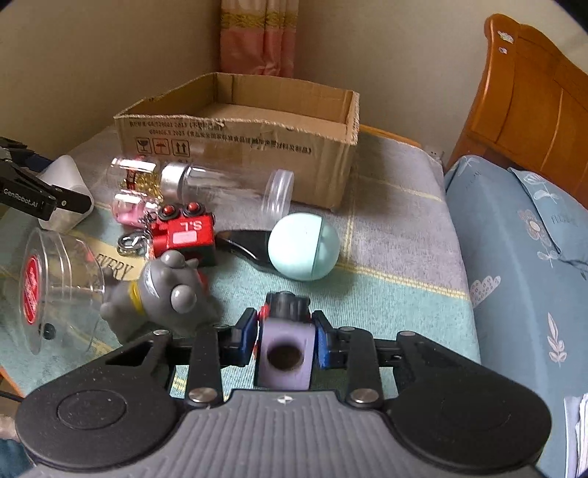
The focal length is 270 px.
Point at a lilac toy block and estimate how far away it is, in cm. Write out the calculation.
Location: (285, 349)
Endpoints: (259, 338), (314, 344)
Size in the image = √((314 − 259)² + (344 − 338)²) = 55 px
Real size ≈ 2.4 cm
Depth = focal length × real size / size in the image = 270 × 2.4 / 55 = 11.8 cm
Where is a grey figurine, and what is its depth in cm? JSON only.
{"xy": [165, 294], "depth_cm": 14.7}
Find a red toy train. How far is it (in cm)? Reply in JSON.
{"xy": [184, 235], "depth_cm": 19.1}
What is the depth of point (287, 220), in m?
0.20
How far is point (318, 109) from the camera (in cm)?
40.7
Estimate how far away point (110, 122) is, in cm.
44.4
